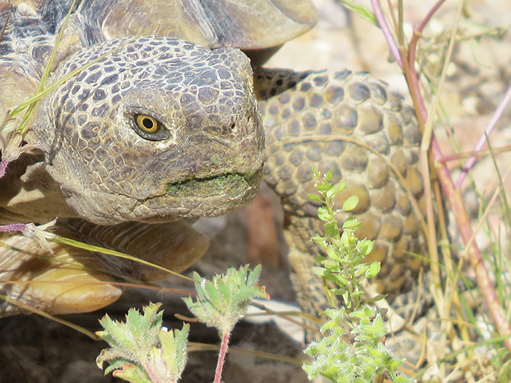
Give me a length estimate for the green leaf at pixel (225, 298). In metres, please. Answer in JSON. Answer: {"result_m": 0.016}
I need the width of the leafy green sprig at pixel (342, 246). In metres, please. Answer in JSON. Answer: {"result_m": 0.012}
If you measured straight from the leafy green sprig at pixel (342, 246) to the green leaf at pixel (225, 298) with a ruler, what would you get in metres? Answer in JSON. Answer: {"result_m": 0.026}
